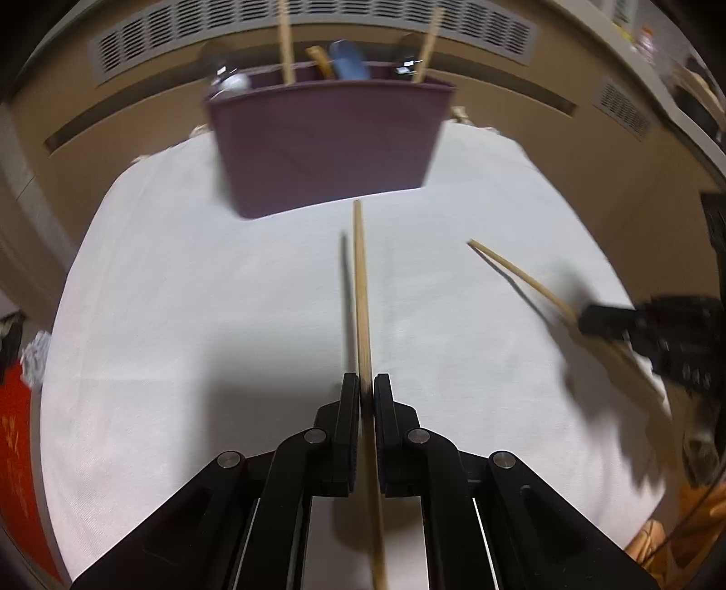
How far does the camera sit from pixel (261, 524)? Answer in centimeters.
4.3

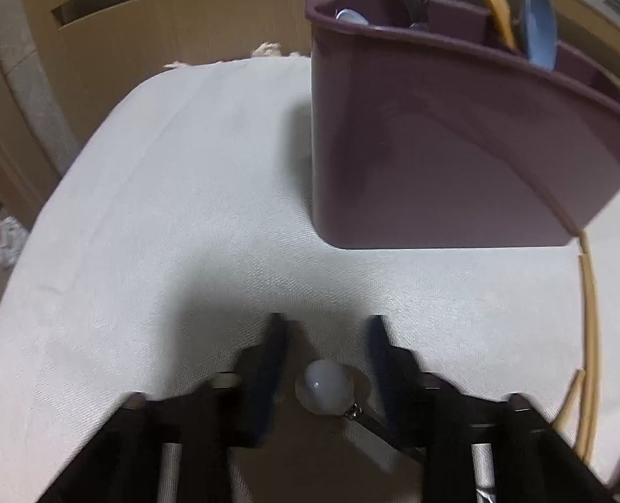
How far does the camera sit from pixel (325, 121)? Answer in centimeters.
9.0

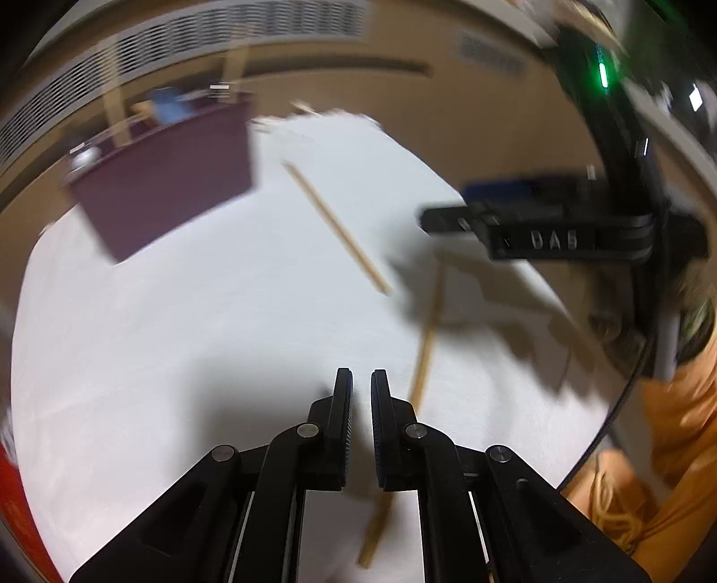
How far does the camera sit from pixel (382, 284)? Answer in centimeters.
21.6

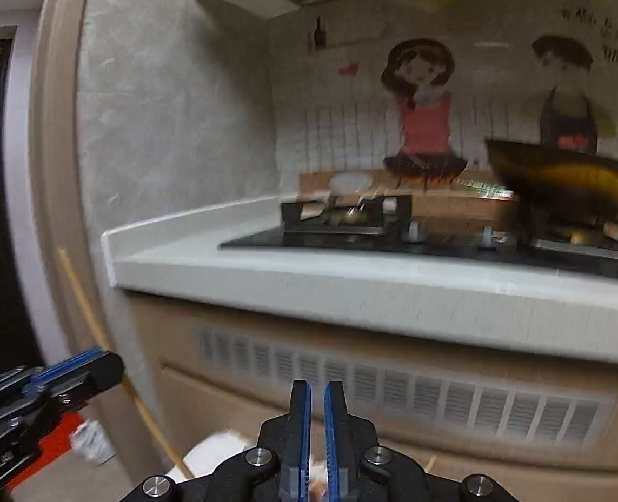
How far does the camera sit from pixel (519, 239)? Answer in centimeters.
40.3

